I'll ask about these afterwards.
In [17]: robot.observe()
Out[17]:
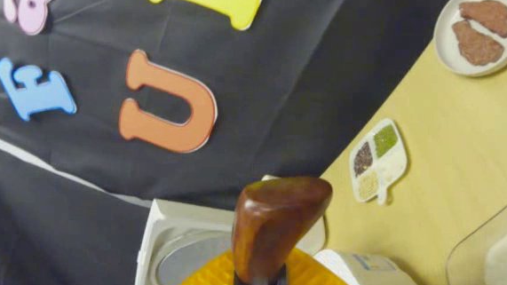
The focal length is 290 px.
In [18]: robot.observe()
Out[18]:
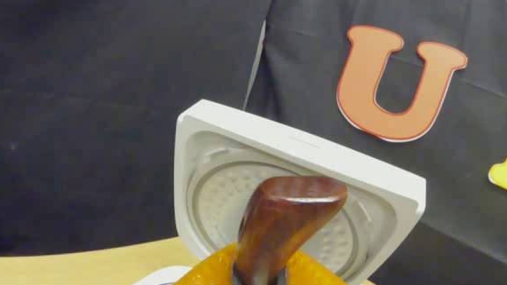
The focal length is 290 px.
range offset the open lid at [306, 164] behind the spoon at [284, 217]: 0.112 m
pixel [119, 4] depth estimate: 0.732 m
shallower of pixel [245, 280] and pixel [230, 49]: pixel [245, 280]
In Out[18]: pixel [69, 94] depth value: 0.817 m
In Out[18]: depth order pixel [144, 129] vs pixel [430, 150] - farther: pixel [144, 129]
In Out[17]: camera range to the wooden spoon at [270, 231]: 0.087 m
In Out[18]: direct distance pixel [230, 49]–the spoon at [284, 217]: 0.815 m
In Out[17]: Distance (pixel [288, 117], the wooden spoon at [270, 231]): 0.683 m
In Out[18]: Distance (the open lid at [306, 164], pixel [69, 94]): 0.929 m
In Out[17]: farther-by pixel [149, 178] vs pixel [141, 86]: 0.182 m
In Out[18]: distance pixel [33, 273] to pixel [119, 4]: 0.855 m
